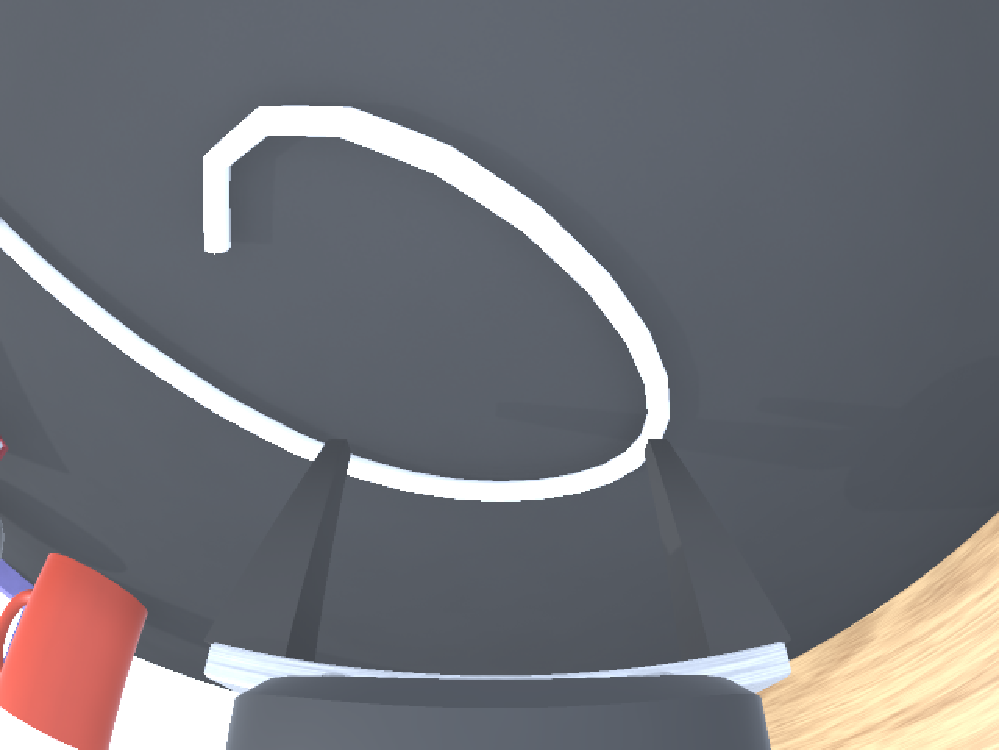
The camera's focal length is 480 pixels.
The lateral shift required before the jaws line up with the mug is 244 mm to the left.
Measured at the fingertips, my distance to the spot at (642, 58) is 79 mm.
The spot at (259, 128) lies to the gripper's left.
